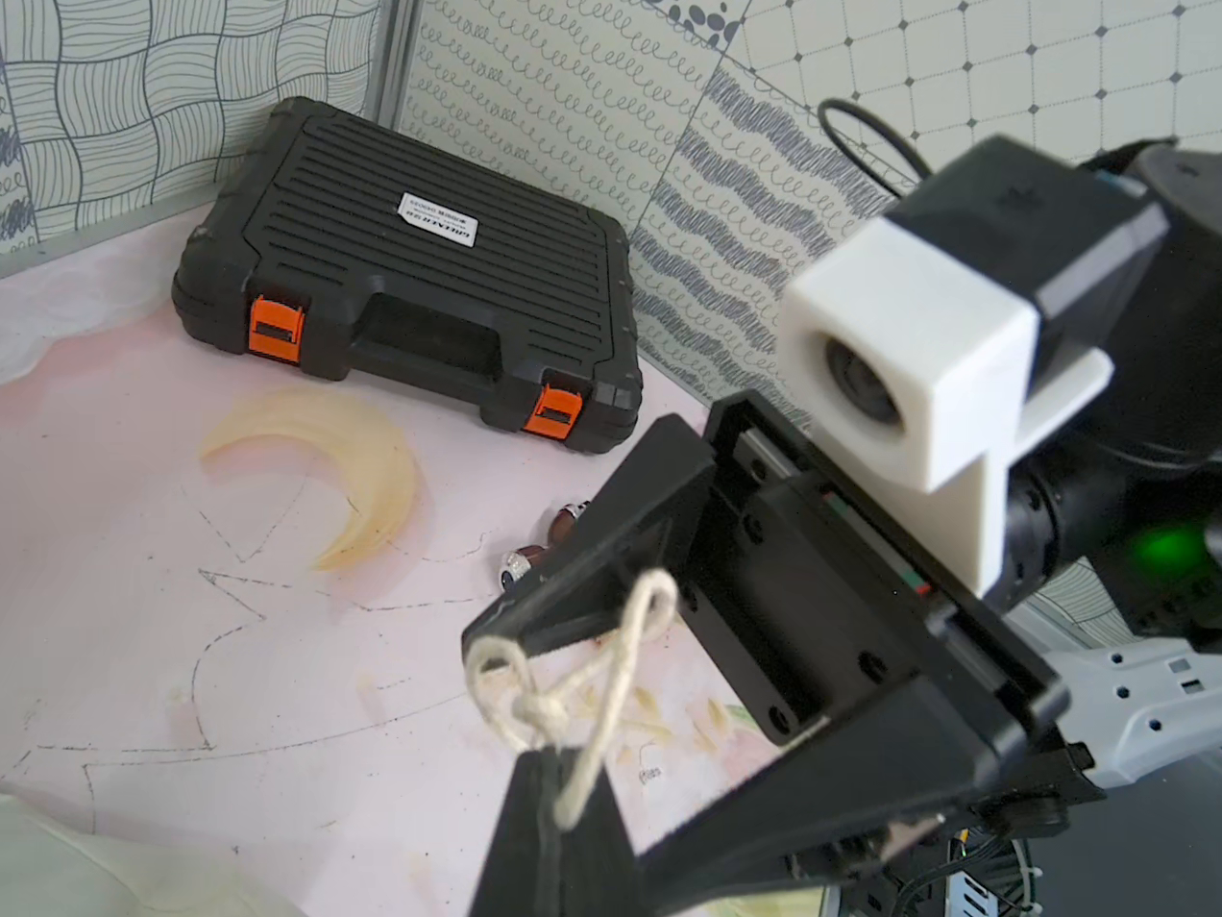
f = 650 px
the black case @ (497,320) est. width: 35.5 centimeters.
